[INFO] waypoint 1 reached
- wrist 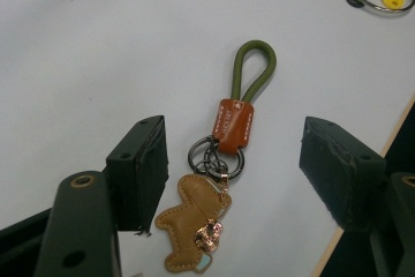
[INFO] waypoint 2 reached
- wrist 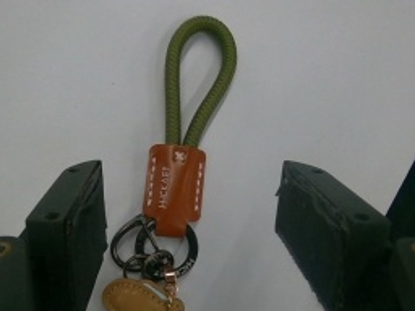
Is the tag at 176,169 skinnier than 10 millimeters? No
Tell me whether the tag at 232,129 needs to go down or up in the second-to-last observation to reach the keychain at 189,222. down
